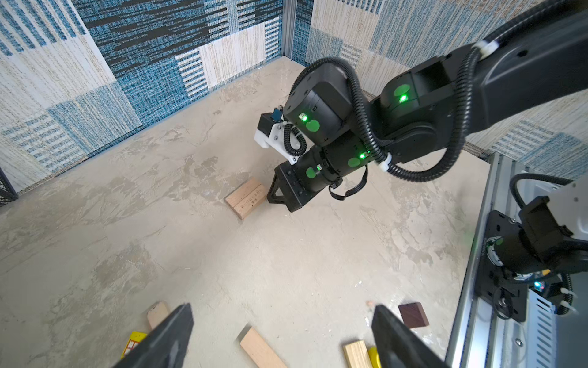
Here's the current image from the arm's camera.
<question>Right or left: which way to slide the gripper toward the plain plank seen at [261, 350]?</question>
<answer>Left.</answer>
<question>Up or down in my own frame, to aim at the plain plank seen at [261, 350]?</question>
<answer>Down.</answer>
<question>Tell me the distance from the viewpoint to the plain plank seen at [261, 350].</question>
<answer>280 mm.</answer>
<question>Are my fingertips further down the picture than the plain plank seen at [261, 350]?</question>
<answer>No.</answer>
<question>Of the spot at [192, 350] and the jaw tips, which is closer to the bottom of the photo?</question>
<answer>The spot at [192, 350].</answer>
